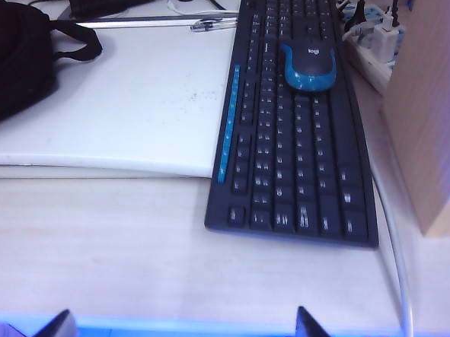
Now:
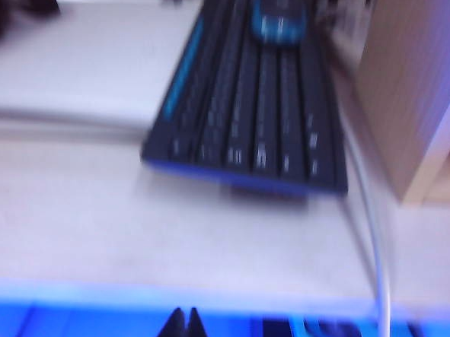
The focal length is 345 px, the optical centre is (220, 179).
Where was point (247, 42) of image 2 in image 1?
[281, 86]
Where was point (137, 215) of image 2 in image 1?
[199, 255]
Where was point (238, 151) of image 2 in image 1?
[284, 214]
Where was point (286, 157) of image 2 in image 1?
[325, 218]
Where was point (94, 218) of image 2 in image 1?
[164, 259]
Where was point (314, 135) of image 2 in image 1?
[348, 190]
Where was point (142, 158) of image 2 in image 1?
[206, 225]
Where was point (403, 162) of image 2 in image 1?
[427, 200]
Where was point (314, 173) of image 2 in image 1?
[349, 231]
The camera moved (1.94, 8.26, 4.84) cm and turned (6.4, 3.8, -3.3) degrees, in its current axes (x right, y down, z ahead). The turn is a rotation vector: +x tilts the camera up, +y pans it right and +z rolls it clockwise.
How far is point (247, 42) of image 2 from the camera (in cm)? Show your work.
In image 1: (281, 86)
Lens distortion: small
Without the rotation = (281, 86) rotated by (-6.4, -3.8, 3.3) degrees = (261, 130)
Shift in y = 130 - 42 = 88 px
Pixels from centre = 130 - 179 = -49 px
Depth = (focal length * move down - pixels from centre * move ahead) / shift = (345 * 8.26 - (-49) * 4.84) / 88 = (2849.7 - (-237.16)) / 88 = 3086.86 / 88 = 35.1 cm
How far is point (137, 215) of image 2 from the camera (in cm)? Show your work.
In image 1: (199, 255)
Lens distortion: small
Without the rotation = (199, 255) rotated by (-6.4, -3.8, 3.3) degrees = (169, 295)
Shift in y = 295 - 215 = 80 px
Pixels from centre = 295 - 179 = 116 px
Depth = (focal length * move down - pixels from centre * move ahead) / shift = (345 * 8.26 - 116 * 4.84) / 80 = (2849.7 - 561.44) / 80 = 2288.26 / 80 = 28.6 cm
